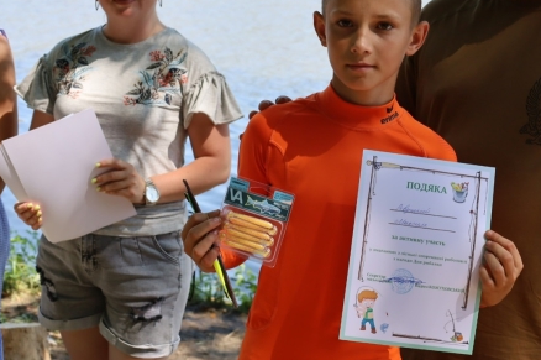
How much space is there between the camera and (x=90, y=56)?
3003 mm

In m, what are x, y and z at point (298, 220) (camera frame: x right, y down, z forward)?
(0.06, 0.09, 2.08)

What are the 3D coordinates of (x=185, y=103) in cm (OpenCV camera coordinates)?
(-26, -24, 298)

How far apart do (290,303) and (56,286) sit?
1179mm

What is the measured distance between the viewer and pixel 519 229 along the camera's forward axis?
2.28 m

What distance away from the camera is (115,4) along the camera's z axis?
2.96 meters

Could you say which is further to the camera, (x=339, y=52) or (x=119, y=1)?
(x=119, y=1)

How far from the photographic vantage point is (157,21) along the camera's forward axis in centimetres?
306

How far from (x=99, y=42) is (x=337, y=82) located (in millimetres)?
1147

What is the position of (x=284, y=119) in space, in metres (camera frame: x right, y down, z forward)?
(0.03, -0.14, 2.14)

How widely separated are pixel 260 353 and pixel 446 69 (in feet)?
2.78

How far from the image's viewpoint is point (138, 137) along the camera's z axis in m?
2.97

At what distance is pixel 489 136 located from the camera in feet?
7.51

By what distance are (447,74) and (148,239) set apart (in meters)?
1.10

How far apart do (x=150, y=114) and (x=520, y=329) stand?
1.30m

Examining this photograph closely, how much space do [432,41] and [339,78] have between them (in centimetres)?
44

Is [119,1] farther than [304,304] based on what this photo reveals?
Yes

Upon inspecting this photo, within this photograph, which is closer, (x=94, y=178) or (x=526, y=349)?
(x=526, y=349)

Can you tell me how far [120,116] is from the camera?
9.65 feet

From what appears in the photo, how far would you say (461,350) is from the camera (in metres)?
2.05

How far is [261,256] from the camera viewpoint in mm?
1986
